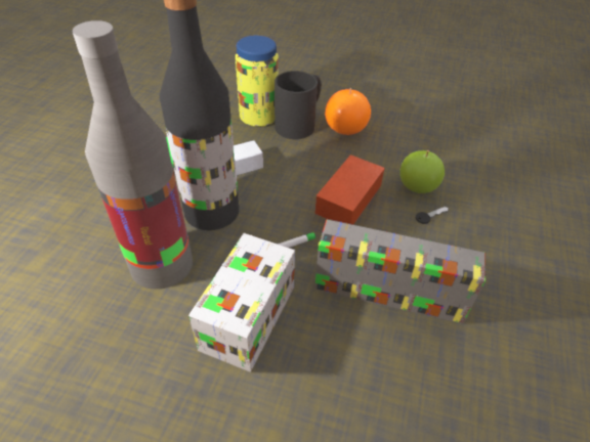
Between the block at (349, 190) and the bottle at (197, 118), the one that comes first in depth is the bottle.
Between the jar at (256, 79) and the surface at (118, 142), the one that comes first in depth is the surface at (118, 142).
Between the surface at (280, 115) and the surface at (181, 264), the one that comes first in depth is the surface at (181, 264).
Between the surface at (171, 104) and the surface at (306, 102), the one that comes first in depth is the surface at (171, 104).
